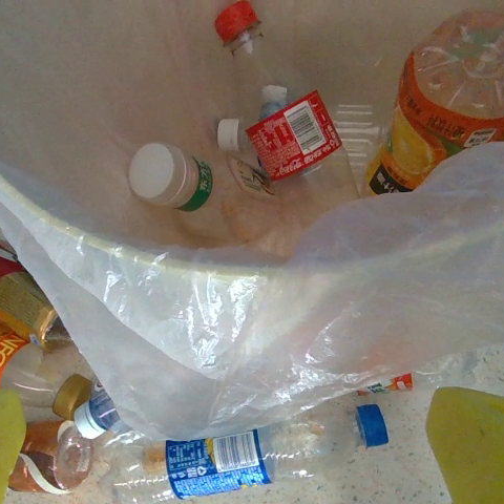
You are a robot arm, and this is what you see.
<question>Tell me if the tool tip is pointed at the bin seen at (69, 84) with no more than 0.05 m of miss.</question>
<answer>no</answer>
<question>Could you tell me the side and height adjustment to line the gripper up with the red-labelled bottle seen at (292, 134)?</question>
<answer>0.051 m right, then 0.020 m up</answer>
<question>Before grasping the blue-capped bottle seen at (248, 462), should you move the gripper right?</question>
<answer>yes</answer>
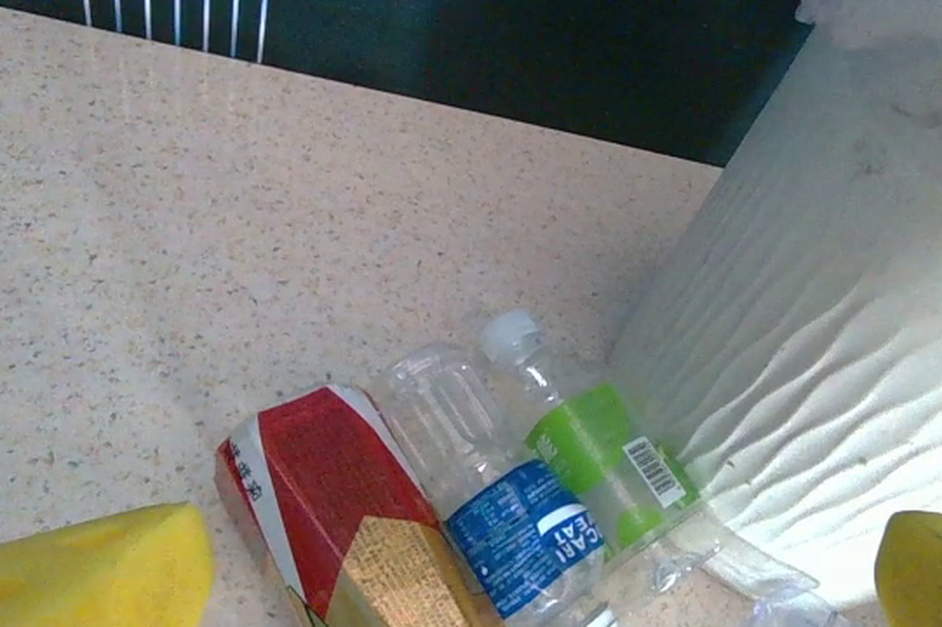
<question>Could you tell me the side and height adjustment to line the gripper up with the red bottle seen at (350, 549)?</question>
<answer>0.069 m left, then 0.121 m down</answer>
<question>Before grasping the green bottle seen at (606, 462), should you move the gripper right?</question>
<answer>yes</answer>
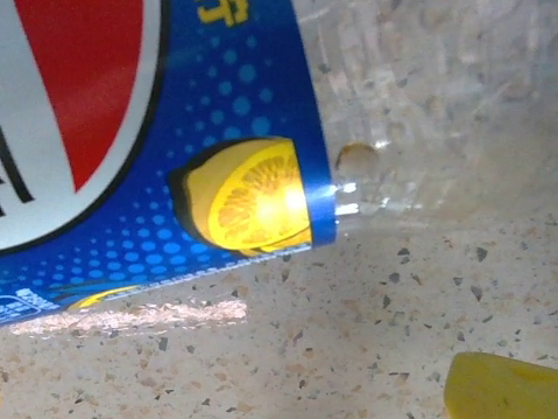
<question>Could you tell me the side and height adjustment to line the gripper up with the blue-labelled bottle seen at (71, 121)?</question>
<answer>0.017 m left, then 0.059 m up</answer>
